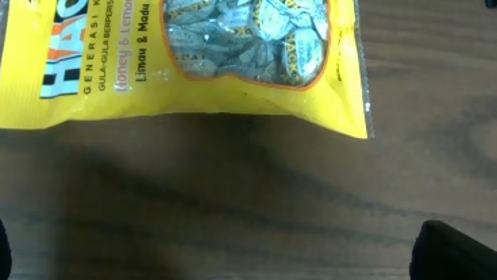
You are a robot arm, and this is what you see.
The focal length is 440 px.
gripper cam: up or down to line up with the bag near <169, 18>?
up
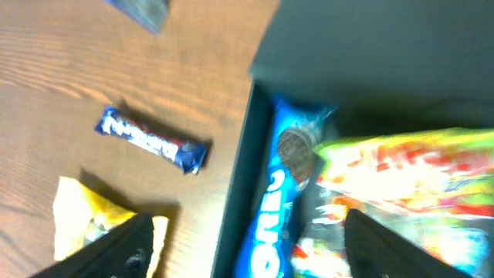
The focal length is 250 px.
gripper cam: up or down to line up with the blue Oreo pack near <263, 259>?
down
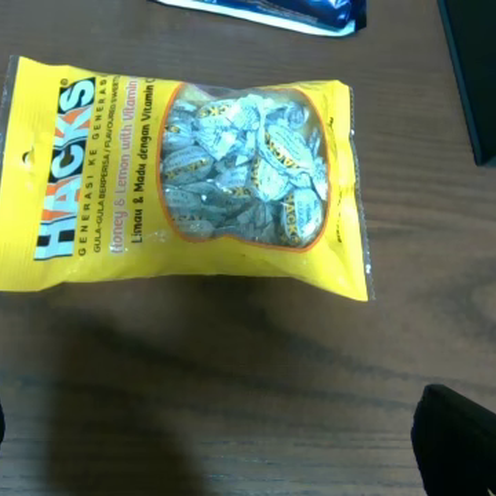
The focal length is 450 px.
gripper cam: up or down to line up with the bag near <166, 178>?
up
